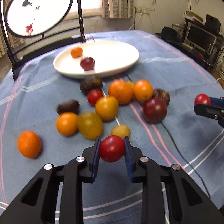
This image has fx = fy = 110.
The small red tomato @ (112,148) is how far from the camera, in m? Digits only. 0.099
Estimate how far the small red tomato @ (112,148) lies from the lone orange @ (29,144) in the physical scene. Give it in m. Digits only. 0.126
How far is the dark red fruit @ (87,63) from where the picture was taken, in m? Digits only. 0.233
